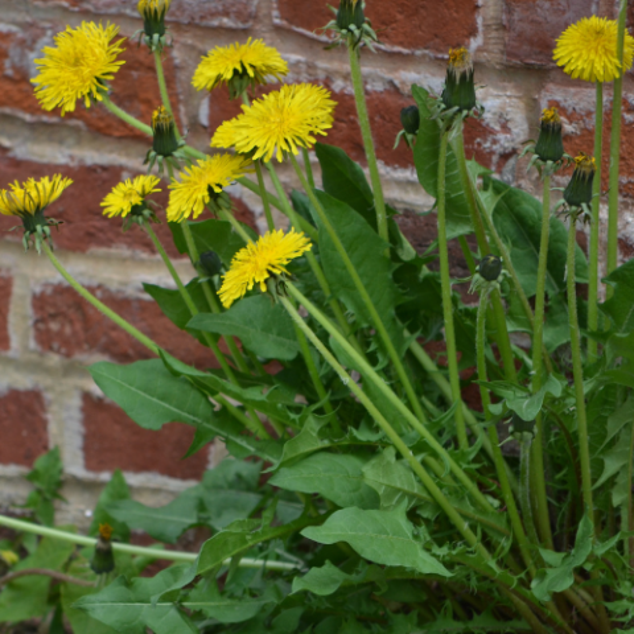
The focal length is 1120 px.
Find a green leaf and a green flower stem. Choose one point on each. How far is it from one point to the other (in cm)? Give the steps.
Green leaf: pixel (363, 266), depth ≈ 41.6 cm
Green flower stem: pixel (539, 370), depth ≈ 38.4 cm
Gap in the image plane ≈ 7.0 cm
Depth gap = 41.6 − 38.4 = 3.2 cm
Straight-line distance = √(gap in the image plane² + depth gap²) = √(7.0² + 3.2²) = 7.7 cm
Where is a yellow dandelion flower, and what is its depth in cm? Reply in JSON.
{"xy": [279, 122], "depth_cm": 37.5}
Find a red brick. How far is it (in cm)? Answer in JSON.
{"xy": [102, 333], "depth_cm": 55.2}
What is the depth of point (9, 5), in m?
0.520
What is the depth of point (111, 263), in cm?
54.0
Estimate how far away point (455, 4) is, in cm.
46.8
